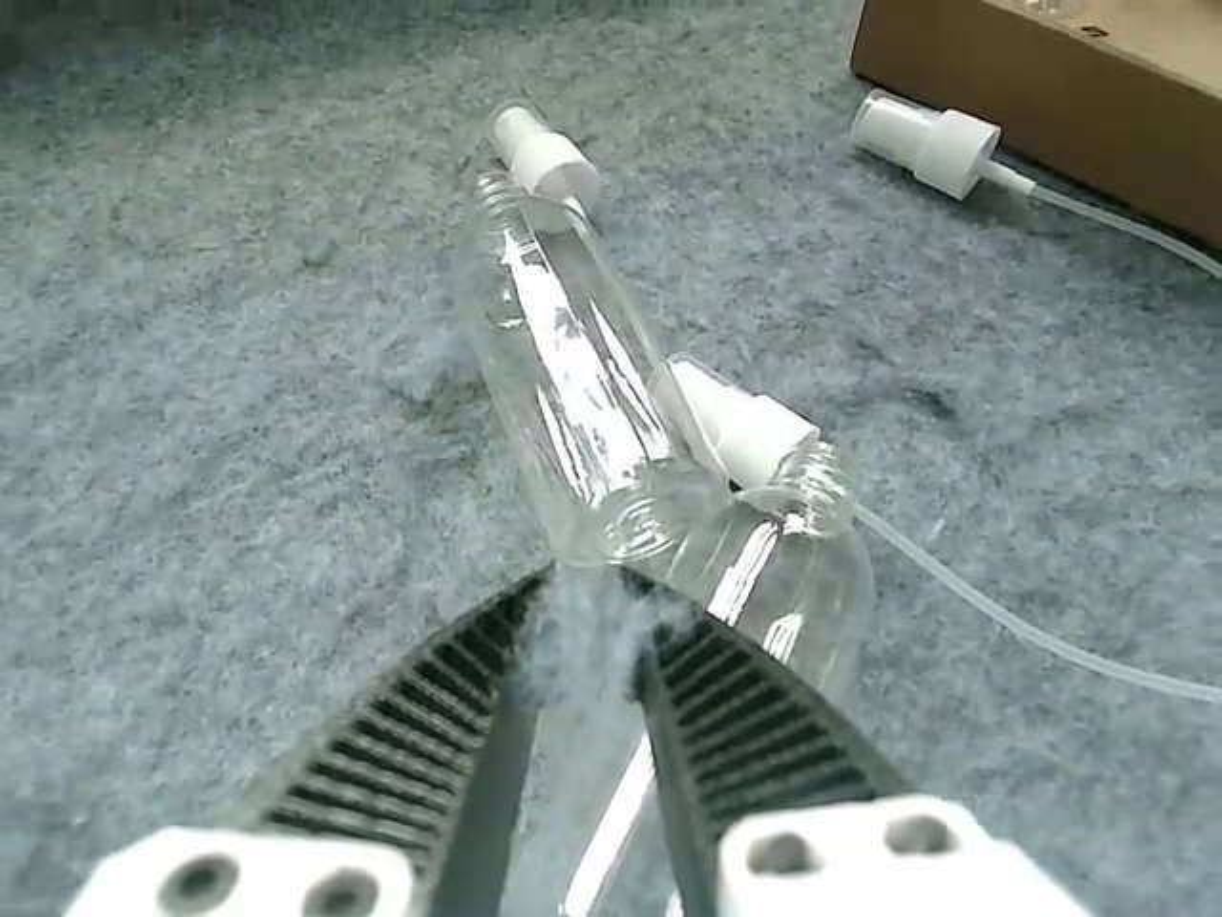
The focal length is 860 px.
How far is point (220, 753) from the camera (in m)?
0.18
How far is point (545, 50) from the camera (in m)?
0.31
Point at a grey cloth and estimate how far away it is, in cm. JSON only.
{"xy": [260, 486], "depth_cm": 21.3}
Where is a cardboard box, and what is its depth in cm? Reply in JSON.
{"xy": [1100, 90], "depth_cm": 25.5}
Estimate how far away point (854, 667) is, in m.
0.19
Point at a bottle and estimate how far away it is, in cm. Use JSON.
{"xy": [621, 476], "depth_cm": 17.4}
